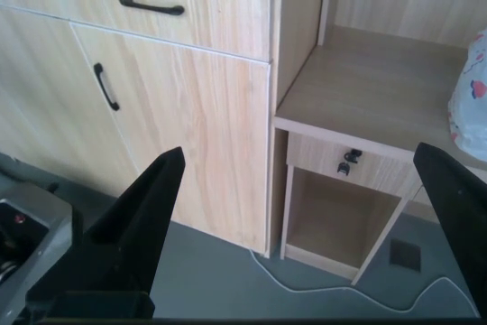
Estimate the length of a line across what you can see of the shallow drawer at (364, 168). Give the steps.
Real size ≈ 26.3 cm
Edges: (289, 149), (411, 181)
Apparent size = √((411 - 289)² + (181 - 149)²) = 126 px
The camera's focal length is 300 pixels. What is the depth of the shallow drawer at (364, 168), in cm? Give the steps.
Distance = focal length · real size / apparent size = 300 · 26.3 / 126 = 62.6 cm
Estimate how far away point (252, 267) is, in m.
1.073
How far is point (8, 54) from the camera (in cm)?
74.9
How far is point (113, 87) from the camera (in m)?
0.691
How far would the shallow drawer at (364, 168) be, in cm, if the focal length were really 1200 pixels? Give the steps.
Distance = focal length · real size / apparent size = 1200 · 26.3 / 126 = 250.5 cm
